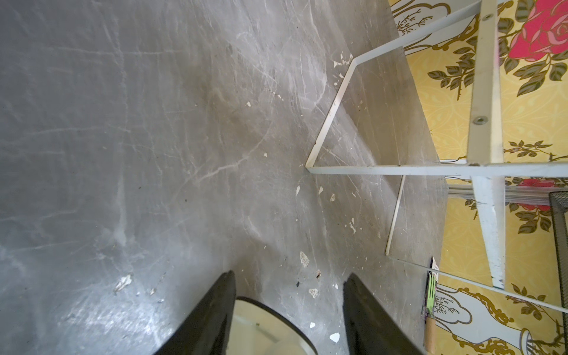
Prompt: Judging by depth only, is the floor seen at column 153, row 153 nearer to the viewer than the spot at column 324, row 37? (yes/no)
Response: Yes

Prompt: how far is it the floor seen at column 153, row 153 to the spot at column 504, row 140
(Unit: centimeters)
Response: 88.0

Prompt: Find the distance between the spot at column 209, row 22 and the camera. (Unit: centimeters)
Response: 17.0

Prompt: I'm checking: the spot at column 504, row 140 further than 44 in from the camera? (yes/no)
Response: No

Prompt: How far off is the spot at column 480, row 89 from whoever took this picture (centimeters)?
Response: 15.4

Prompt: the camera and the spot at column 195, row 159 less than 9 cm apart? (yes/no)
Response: No

